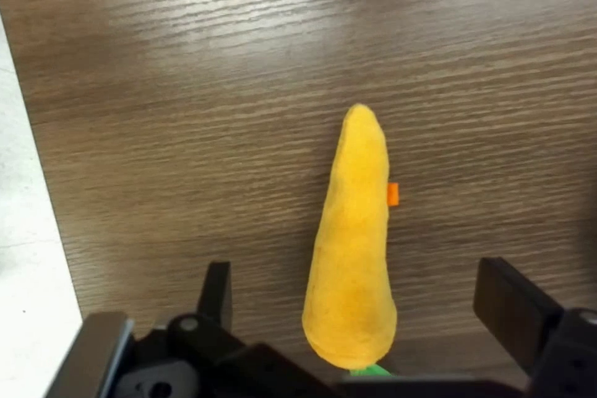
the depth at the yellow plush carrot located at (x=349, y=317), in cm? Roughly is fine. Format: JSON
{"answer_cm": 19}

